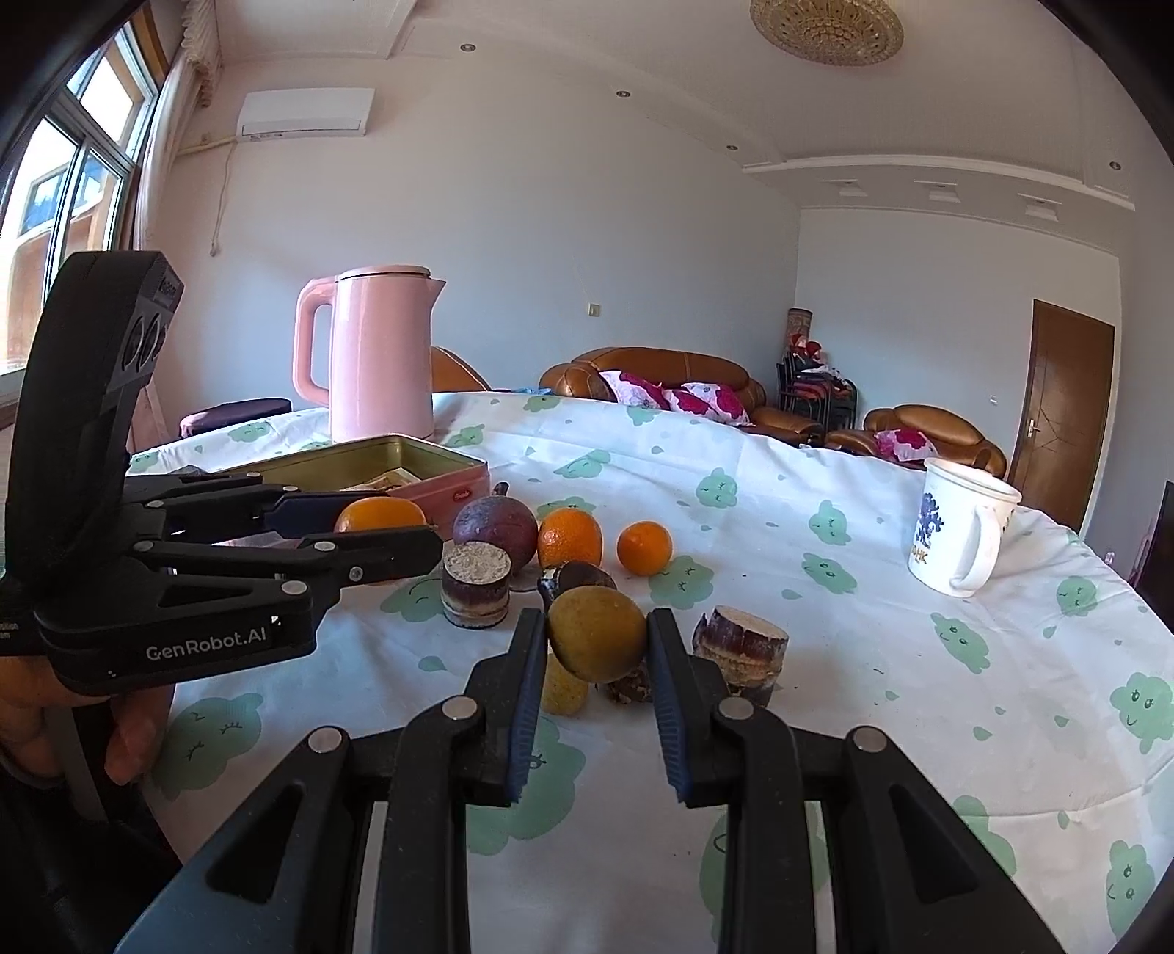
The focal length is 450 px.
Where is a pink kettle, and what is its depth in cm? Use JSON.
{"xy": [381, 329], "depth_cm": 44.7}
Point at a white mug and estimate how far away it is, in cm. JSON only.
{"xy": [963, 518], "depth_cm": 25.7}
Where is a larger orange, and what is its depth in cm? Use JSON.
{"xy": [373, 511], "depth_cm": 15.5}
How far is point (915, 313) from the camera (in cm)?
307.6
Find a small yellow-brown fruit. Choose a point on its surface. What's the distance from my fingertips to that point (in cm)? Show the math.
Where the fingertips would meet: at (596, 629), depth ~ 12.9 cm
Small yellow-brown fruit: at (596, 627), depth ~ 10.8 cm
Ahead = object depth - fingertip depth = 10.8 - 12.9 = -2.1 cm
Right of the fingertips ~ 0.0 cm
Down from the fingertips ~ -0.6 cm
Distance = sqrt(ahead**2 + right**2 + down**2) = sqrt((-2.1)**2 + 0.0**2 + (-0.6)**2) = 2.2 cm
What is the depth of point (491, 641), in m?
0.212
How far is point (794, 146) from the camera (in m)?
2.572
